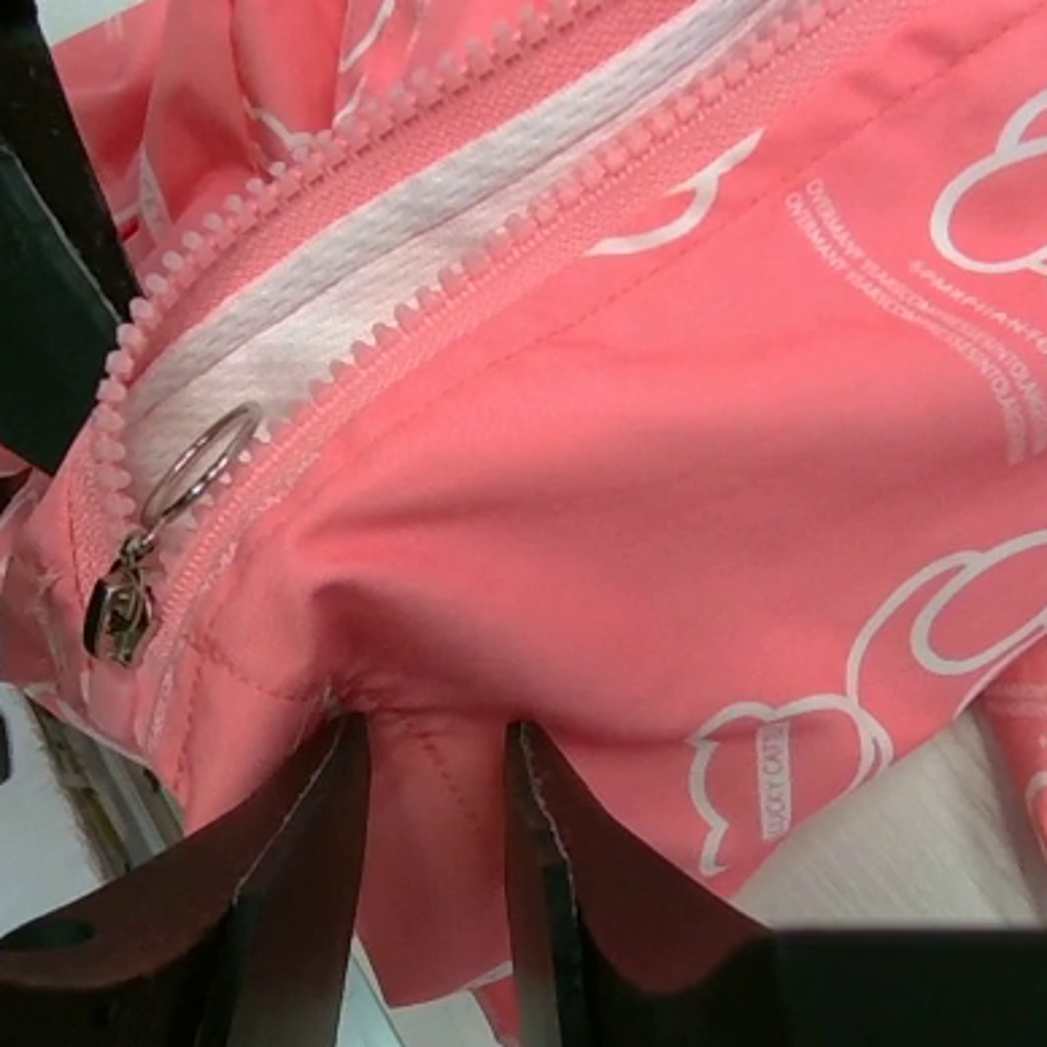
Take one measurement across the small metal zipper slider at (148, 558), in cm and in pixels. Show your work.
True size ~ 3.4 cm
Edge pixels: (96, 657), (224, 417)
Size in the image = sqrt((224 - 96)**2 + (657 - 417)**2) = 272 px
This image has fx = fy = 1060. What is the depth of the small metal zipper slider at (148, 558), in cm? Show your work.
Depth = focal length * true size / size in the image = 1060 * 3.4 / 272 = 13.2 cm
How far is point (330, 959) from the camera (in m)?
0.118
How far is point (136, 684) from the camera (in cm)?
12.9
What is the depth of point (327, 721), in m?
0.134
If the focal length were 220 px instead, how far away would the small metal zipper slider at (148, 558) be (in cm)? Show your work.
Depth = focal length * true size / size in the image = 220 * 3.4 / 272 = 2.8 cm
